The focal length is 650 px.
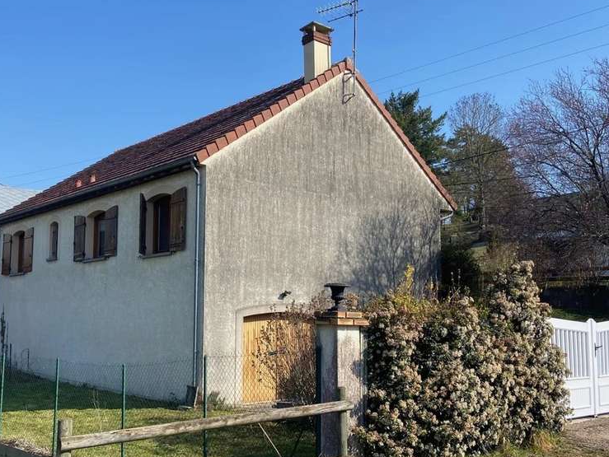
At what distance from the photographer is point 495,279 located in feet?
29.7

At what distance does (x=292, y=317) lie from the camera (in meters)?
11.3

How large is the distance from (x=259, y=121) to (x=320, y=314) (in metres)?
7.81

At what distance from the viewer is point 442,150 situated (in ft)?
124

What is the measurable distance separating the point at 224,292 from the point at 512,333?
247 inches

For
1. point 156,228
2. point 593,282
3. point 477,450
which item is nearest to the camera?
point 477,450

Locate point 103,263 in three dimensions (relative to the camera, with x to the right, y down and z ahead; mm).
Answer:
(-4924, 865, 15813)

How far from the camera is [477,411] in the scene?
7.50m

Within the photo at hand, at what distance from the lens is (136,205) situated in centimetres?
1481

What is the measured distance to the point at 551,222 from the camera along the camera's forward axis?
2300cm

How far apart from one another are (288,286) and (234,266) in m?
1.52

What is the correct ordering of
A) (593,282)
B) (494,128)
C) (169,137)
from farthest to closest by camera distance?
(494,128) → (593,282) → (169,137)

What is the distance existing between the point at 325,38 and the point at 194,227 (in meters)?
6.21

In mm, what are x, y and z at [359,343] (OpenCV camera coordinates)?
(599, 1255, 7092)

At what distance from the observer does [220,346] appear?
12.9 meters

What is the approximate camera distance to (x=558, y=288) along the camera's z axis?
24696mm

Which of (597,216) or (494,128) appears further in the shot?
(494,128)

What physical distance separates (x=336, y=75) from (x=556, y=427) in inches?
377

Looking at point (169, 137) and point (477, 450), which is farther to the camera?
point (169, 137)

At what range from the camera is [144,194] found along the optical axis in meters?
14.6

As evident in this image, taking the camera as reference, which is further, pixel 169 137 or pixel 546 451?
pixel 169 137

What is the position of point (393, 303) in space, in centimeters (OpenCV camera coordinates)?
(105, 89, 779)

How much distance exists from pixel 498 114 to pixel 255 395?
102 feet
